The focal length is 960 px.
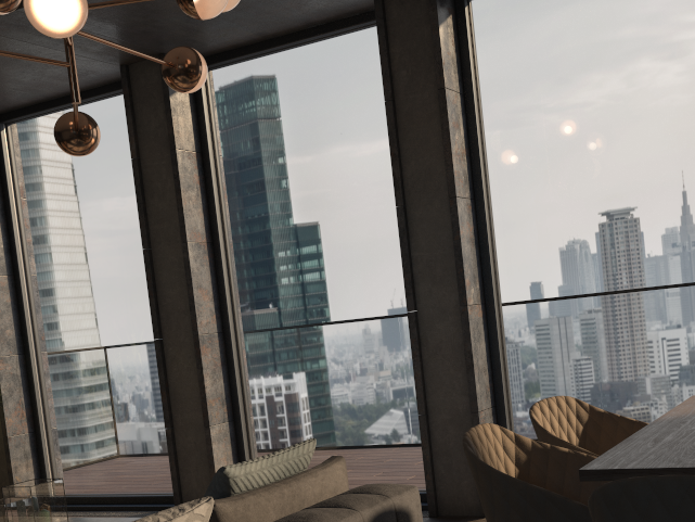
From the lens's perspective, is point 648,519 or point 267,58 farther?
point 267,58

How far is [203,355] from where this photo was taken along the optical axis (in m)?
6.29

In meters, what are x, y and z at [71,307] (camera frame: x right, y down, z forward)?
(-2.05, 0.36, 7.26)

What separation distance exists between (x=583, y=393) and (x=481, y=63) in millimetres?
1964

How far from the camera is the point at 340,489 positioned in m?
3.40

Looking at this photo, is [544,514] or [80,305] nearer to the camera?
[544,514]

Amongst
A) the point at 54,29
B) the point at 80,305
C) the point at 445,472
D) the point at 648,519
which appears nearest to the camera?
the point at 648,519

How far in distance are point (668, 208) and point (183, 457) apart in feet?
11.4

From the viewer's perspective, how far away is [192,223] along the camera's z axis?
639cm

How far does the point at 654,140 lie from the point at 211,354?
122 inches

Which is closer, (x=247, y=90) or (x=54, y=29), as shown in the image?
(x=54, y=29)

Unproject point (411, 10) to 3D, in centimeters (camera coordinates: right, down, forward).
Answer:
(36, -138, 553)

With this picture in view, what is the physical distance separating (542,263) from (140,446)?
3.31m

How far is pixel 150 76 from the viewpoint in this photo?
6.49 metres

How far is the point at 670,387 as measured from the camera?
5.03 metres

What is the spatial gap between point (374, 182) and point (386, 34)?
0.87 m

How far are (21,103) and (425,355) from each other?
374cm

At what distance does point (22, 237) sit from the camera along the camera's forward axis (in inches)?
295

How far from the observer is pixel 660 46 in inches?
200

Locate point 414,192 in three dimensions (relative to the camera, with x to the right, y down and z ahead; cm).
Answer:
(38, -38, 552)

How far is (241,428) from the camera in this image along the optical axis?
21.1 ft

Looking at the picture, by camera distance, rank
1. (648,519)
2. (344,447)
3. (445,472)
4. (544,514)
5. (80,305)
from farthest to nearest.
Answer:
(80,305) > (344,447) > (445,472) > (544,514) > (648,519)

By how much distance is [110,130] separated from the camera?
7.04m
